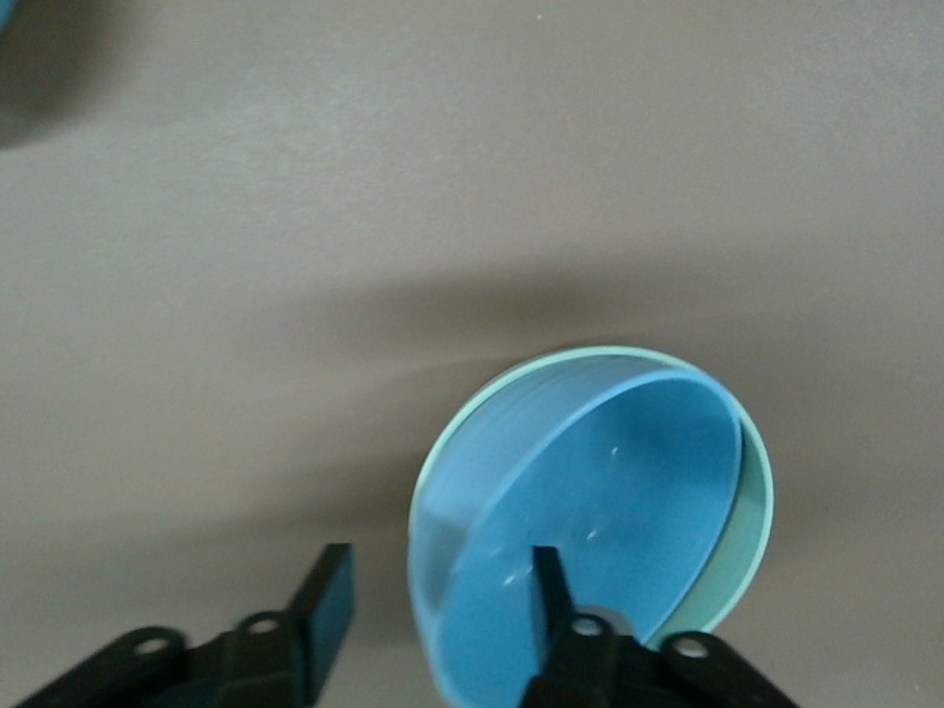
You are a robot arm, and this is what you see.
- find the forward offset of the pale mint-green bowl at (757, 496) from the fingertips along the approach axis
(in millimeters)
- The pale mint-green bowl at (757, 496) lies ahead of the gripper tips, along the gripper axis, by 62 mm.
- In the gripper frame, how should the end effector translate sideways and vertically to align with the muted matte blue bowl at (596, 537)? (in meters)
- The alignment correction needed for the muted matte blue bowl at (596, 537) in gripper coordinates is 0.065 m to the right and 0.026 m down.
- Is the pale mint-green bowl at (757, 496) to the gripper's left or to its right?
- The lateral correction needed for the pale mint-green bowl at (757, 496) is to the right.
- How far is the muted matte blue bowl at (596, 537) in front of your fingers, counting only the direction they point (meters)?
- Depth-wise, along the approach, the muted matte blue bowl at (596, 537) lies in front of the fingers by 0.093 m.
